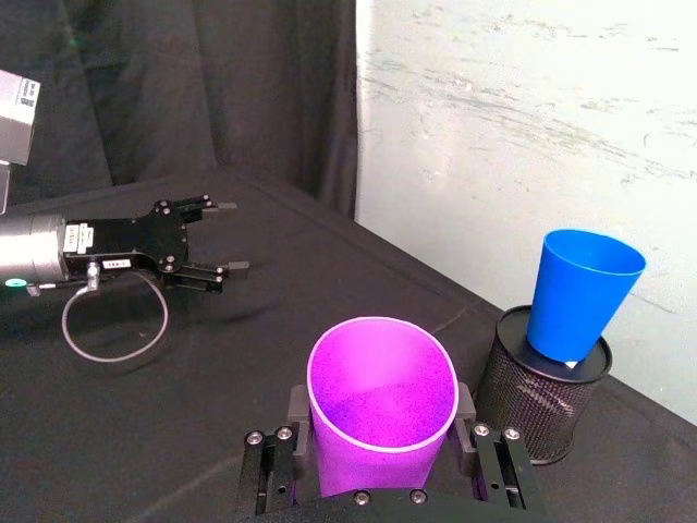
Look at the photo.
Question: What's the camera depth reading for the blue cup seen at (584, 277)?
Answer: ~26.5 centimetres

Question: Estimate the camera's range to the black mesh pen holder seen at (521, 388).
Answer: ~31.2 centimetres

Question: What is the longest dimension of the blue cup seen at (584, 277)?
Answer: ~9.4 centimetres

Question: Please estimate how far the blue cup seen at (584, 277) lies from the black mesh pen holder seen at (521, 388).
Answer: ~9.8 centimetres

